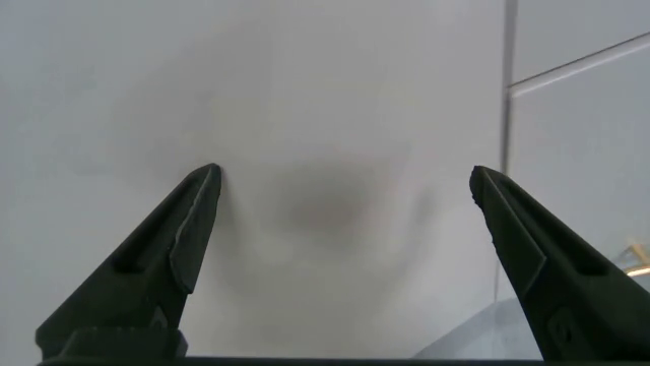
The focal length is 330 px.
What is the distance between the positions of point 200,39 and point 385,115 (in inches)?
3.19

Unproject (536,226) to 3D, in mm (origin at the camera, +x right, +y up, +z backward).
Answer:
(64, -13, -98)

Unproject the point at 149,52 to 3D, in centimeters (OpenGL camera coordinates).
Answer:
(-5.9, 4.4, -11.1)

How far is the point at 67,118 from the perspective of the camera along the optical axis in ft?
0.406

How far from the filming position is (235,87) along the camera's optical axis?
0.416 ft

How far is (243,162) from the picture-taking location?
0.154m

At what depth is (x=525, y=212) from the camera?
10.4cm

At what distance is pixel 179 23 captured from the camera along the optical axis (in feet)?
0.347

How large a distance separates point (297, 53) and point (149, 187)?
0.087 m

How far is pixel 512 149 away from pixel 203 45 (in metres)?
0.162

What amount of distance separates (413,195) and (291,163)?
0.080m

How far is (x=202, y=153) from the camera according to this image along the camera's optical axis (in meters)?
0.146

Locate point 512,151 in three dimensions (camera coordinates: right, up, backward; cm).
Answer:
(10.5, 1.7, -18.2)

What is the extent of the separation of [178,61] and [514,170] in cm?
18.6

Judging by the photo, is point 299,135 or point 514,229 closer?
point 514,229

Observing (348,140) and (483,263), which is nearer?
(348,140)

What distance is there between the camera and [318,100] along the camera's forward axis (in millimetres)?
137

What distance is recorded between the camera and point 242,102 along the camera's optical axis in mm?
132

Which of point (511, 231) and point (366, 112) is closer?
point (511, 231)

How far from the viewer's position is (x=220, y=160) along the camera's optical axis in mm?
151

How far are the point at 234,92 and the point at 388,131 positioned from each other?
0.237 ft

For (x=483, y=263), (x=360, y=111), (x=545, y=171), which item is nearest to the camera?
(x=360, y=111)

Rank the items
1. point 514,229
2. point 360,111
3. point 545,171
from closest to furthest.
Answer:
point 514,229
point 360,111
point 545,171
